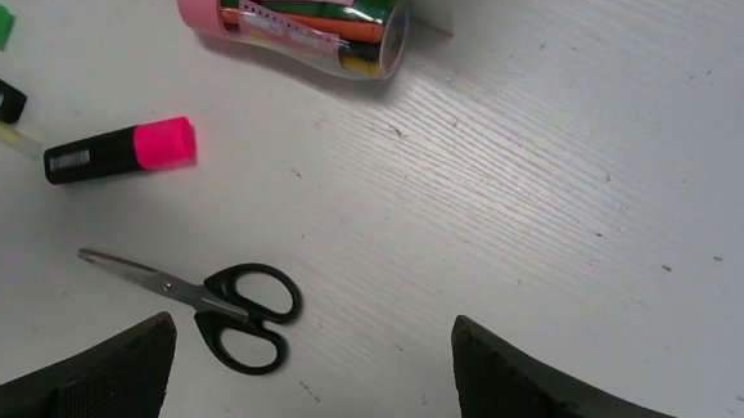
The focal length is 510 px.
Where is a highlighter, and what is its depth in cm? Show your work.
Position in the image: (150, 147)
Edge pixels: (115, 131), (123, 172)
Apparent size = √((123 − 115)² + (172 − 131)²) = 42 px
Actual size ≈ 2.6 cm
Distance from the camera = focal length × actual size ÷ apparent size = 510 × 2.6 ÷ 42 = 31.6 cm
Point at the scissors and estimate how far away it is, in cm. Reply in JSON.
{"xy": [222, 309], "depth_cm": 29.9}
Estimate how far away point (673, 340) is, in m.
0.24
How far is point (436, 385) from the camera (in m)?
0.27
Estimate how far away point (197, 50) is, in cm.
30.9
